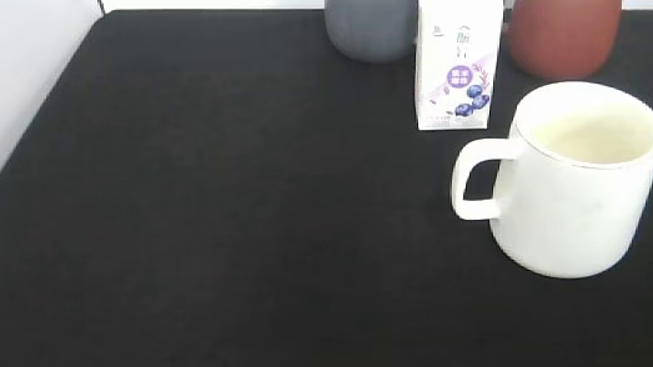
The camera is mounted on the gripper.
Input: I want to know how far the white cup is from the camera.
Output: I'd say 0.340 meters.
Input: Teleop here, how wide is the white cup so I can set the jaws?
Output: That'd be about 0.103 meters.
